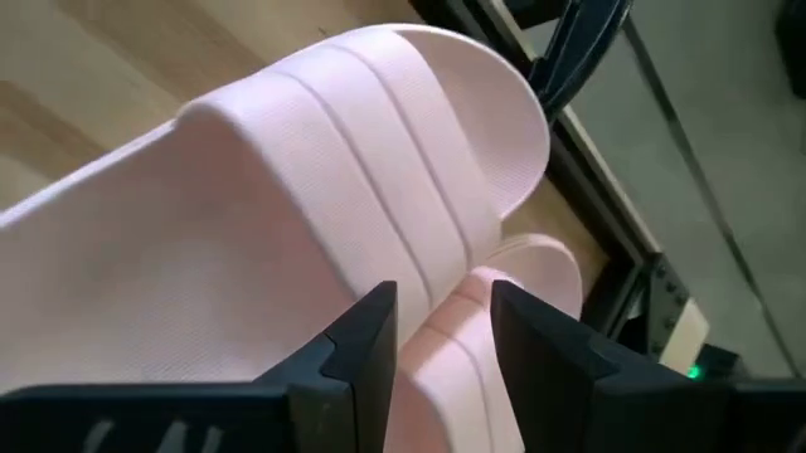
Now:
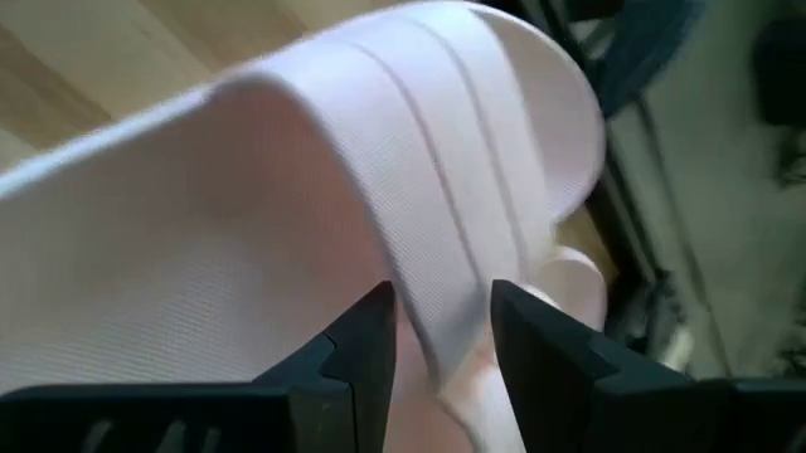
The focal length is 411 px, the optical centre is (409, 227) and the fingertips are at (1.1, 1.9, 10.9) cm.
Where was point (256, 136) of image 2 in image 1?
[219, 152]
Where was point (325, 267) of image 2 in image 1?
[294, 264]
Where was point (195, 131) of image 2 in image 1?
[169, 152]
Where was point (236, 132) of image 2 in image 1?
[202, 150]
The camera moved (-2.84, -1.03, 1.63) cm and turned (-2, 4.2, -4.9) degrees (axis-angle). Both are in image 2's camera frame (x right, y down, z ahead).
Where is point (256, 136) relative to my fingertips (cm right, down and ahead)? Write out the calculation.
Same point in image 1: (219, 152)
Lens distortion: small
Without the rotation = (219, 152) rotated by (2, -4.2, 4.9) degrees = (188, 116)
Parallax in x = 188 - 256 = -68 px
Pixels from centre = 188 - 409 = -221 px
Depth = (focal length * move right - pixels from centre * move ahead) / parallax = (411 * (-2.84) - (-221) * 1.63) / (-68) = (-1167.24 - (-360.23)) / (-68) = -807.01 / (-68) = 11.9 cm
Right of the camera = (x - centre x) * depth / focal length = (256 - 409) * 11.9 / 411 = -4.4 cm
Down from the camera = (y - centre y) * depth / focal length = (136 - 227) * 11.9 / 411 = -2.6 cm
Offset = (right, down, depth) - fingertips = (-4.4, -2.6, 11.9) - (1.1, 1.9, 10.9) = (-5.5, -4.5, 1.0) cm
Is that point where the fingertips would close? no
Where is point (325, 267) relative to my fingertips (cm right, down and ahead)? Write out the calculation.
Same point in image 1: (294, 264)
Lens distortion: small
Without the rotation = (294, 264) rotated by (2, -4.2, 4.9) degrees = (259, 239)
Parallax in x = 259 - 325 = -66 px
Pixels from centre = 259 - 409 = -150 px
Depth = (focal length * move right - pixels from centre * move ahead) / parallax = (411 * (-2.84) - (-150) * 1.63) / (-66) = (-1167.24 - (-244.5)) / (-66) = -922.74 / (-66) = 14.0 cm
Right of the camera = (x - centre x) * depth / focal length = (325 - 409) * 14.0 / 411 = -2.9 cm
Down from the camera = (y - centre y) * depth / focal length = (267 - 227) * 14.0 / 411 = 1.4 cm
Offset = (right, down, depth) - fingertips = (-2.9, 1.4, 14.0) - (1.1, 1.9, 10.9) = (-4.0, -0.5, 3.1) cm
Is that point where the fingertips would close? no
